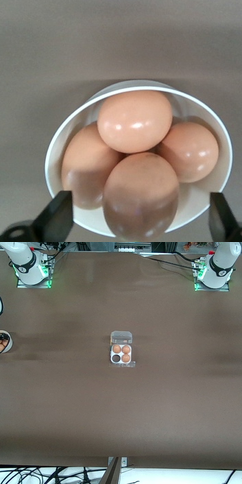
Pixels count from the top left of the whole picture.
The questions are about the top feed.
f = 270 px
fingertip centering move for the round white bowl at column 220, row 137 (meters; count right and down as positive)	(0.05, -0.03)
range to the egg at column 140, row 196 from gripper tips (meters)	0.02
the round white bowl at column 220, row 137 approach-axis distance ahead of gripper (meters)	0.02
